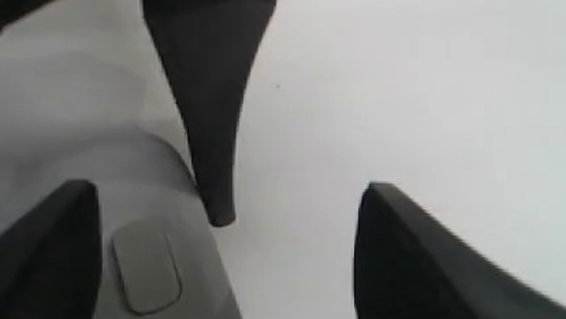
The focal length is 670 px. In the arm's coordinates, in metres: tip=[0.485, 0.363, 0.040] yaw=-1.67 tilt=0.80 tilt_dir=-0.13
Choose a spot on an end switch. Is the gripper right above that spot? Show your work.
End switch: pixel (146, 270)
Spot straight below the gripper: (219, 287)
Gap right in the picture ≈ -0.015 m
Gap up in the picture ≈ 0.002 m
Picture right, in the arm's axes = (cos(yaw), sin(yaw)) = (cos(-1.67), sin(-1.67)) = (-0.099, -0.995)
Picture up, in the arm's axes = (-sin(yaw), cos(yaw)) = (0.995, -0.099)
Move = gap right * picture right + gap up * picture up = -0.015 * (-0.099, -0.995) + 0.002 * (0.995, -0.099) = (0.003, 0.015) m
New position = tip + move = (0.485, 0.363) + (0.003, 0.015) = (0.488, 0.378) m
Distance to move = sqrt(0.003^2 + 0.015^2) = 0.015 m
Lined up (within 0.02 m)? 0.015 < 0.02, so yes
